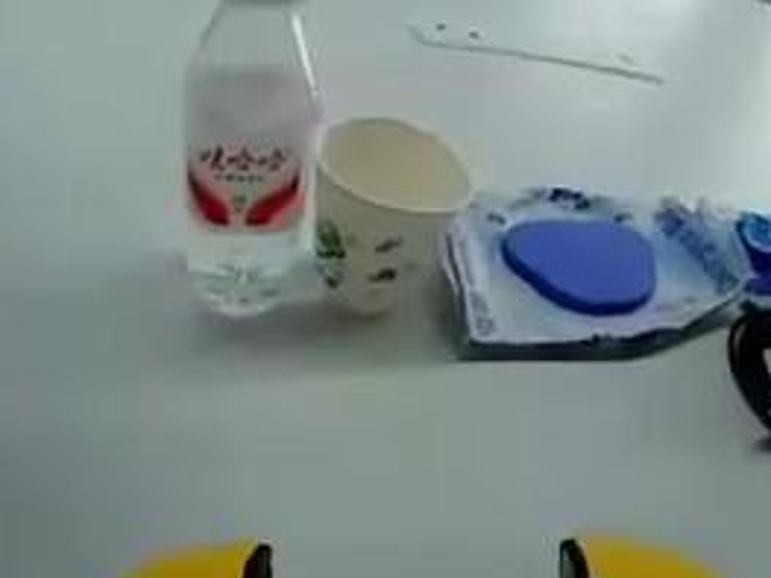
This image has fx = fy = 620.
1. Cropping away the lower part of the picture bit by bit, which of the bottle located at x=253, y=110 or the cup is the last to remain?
the bottle
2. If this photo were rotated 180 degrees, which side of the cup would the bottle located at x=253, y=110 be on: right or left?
right
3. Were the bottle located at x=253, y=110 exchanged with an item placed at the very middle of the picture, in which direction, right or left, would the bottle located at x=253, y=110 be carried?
right
